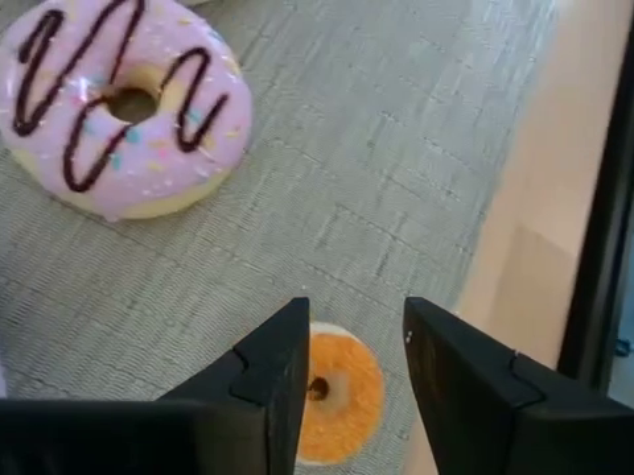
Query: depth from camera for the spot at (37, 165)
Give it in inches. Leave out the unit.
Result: 5.0
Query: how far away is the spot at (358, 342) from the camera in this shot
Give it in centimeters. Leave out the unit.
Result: 14.8
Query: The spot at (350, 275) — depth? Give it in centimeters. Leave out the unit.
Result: 17.5
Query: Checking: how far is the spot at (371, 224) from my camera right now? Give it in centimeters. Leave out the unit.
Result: 18.4
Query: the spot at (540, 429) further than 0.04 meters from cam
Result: Yes
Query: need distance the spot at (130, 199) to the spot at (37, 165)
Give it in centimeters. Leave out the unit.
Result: 2.9
